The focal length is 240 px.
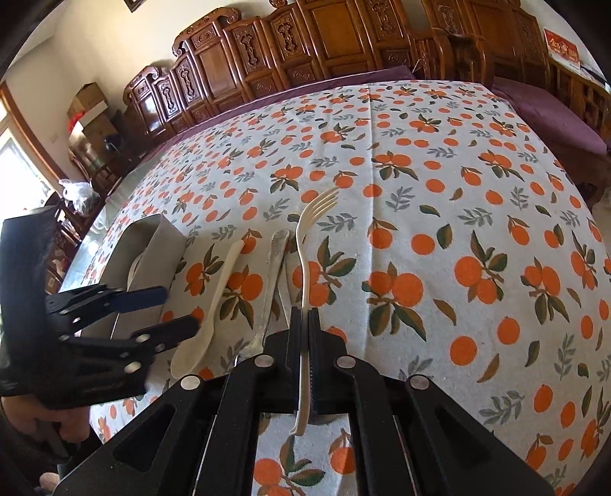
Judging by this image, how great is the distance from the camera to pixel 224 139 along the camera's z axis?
0.487 metres

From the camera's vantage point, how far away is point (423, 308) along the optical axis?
0.154 metres

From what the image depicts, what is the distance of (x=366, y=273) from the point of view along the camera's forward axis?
0.186m

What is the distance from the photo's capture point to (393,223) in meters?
0.204

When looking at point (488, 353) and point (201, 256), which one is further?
point (201, 256)

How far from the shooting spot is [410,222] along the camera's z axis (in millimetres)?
198

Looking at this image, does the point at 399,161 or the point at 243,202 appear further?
the point at 243,202

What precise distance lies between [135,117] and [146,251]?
1.971m

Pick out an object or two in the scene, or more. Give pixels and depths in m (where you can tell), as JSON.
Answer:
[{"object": "orange-print cloth", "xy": [458, 191], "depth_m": 0.197}, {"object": "white plastic fork", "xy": [305, 280]}]

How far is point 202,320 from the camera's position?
0.216 metres

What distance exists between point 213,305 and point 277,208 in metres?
0.131

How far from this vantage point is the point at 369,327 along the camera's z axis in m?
0.162

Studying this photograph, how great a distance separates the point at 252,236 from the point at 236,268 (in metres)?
0.042

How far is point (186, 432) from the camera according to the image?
47 millimetres

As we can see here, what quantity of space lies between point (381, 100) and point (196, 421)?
1.659 ft

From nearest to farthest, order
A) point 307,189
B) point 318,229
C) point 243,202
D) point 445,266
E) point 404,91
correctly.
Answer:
point 445,266
point 318,229
point 307,189
point 243,202
point 404,91

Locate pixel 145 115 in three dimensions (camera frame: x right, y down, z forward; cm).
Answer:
(-125.1, -111.9, 128.0)

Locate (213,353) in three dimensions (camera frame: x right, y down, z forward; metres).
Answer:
(-0.082, 0.088, 0.190)
